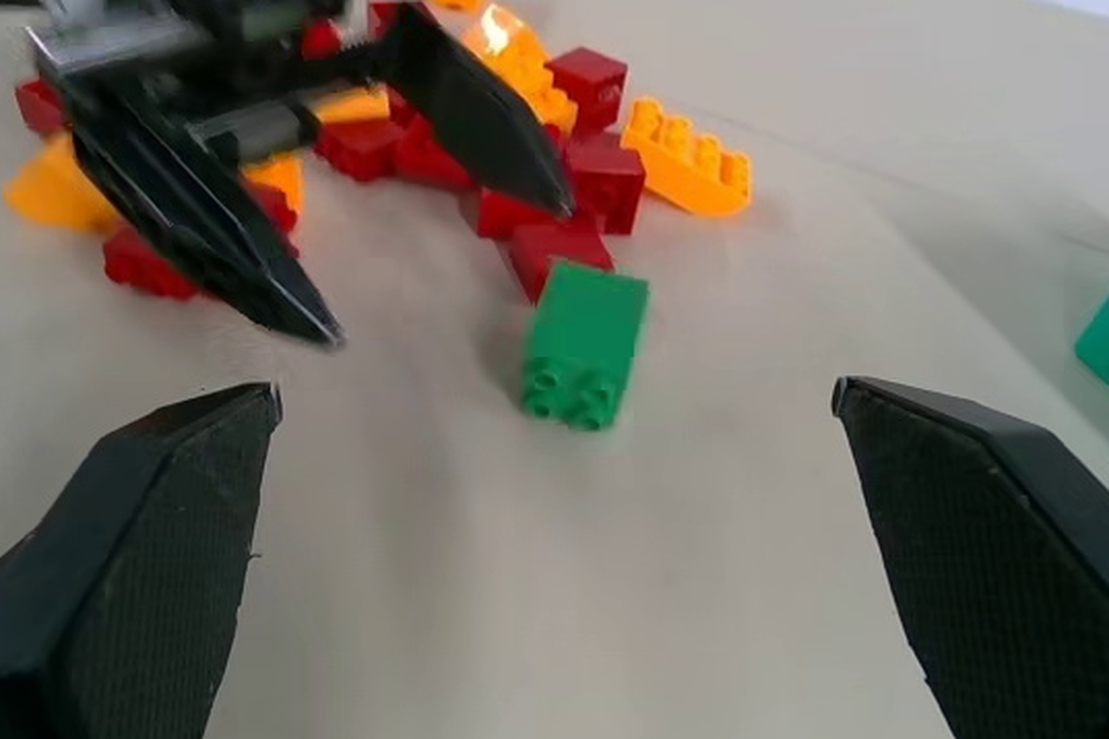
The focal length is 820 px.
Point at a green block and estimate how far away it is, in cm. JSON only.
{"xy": [587, 325], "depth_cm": 25.2}
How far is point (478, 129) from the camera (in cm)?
23.1
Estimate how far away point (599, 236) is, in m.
0.33
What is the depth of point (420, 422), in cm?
24.9
